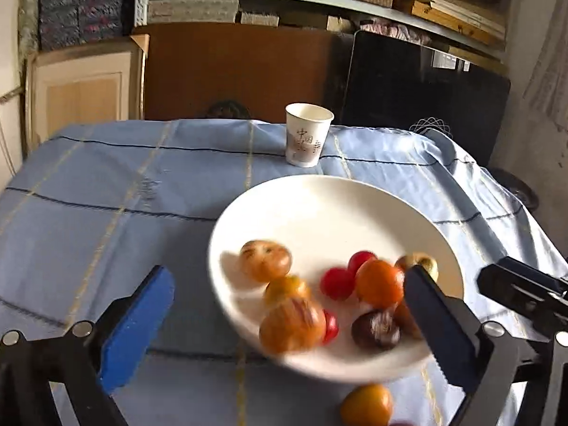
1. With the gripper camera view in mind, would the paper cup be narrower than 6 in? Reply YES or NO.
YES
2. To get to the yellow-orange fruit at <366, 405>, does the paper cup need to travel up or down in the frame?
down
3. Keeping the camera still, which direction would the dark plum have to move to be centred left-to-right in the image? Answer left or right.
left
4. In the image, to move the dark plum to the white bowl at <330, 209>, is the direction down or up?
up
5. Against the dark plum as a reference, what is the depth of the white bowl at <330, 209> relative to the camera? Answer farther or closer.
farther
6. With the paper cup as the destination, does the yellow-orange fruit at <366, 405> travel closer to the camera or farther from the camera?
farther
